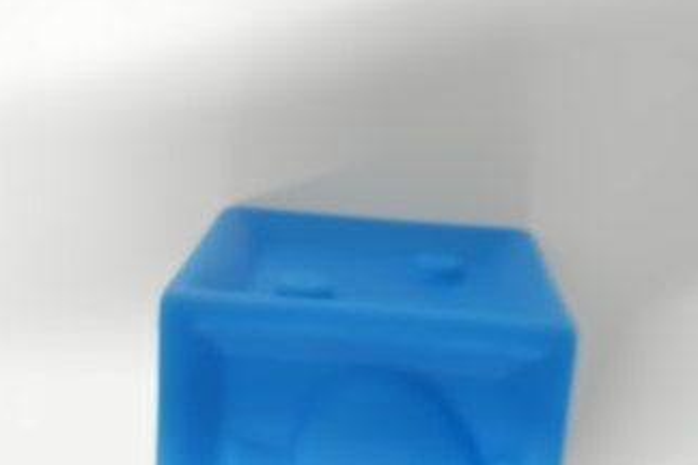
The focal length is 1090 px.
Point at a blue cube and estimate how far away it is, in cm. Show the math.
Location: (365, 405)
Edges: (160, 428), (560, 454)
Apparent size = √((560 − 160)² + (454 − 428)²) = 401 px
Physical size ≈ 5.3 cm
Distance from the camera = focal length × physical size / apparent size = 1090 × 5.3 / 401 = 14.4 cm
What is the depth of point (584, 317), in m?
0.194
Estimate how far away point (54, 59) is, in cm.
18.1
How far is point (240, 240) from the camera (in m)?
0.171
